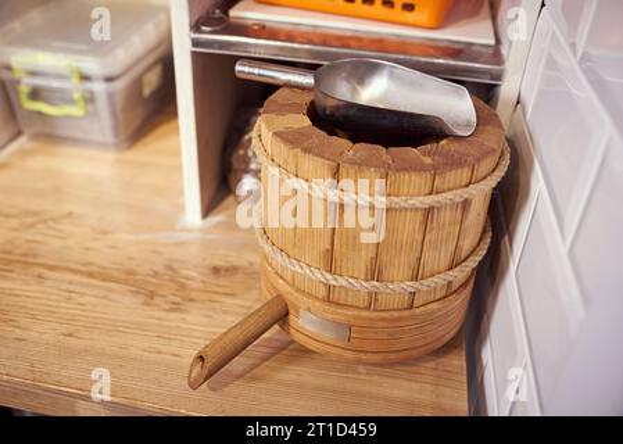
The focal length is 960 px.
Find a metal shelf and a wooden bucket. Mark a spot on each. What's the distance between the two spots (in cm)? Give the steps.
Metal shelf: at (346, 46), depth ≈ 114.3 cm
Wooden bucket: at (364, 237), depth ≈ 97.2 cm
Gap across the image ≈ 22.5 cm
Depth gap = 114.3 - 97.2 = 17.1 cm
Distance = sqrt(gap across the image^2 + depth gap^2) = sqrt(22.5^2 + 17.1^2) = 28.3 cm
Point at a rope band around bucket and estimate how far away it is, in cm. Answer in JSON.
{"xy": [385, 200], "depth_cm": 94.3}
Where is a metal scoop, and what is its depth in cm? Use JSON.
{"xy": [375, 97], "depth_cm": 104.8}
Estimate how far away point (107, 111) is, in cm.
138.6
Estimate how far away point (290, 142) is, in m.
0.968
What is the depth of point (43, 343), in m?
1.084
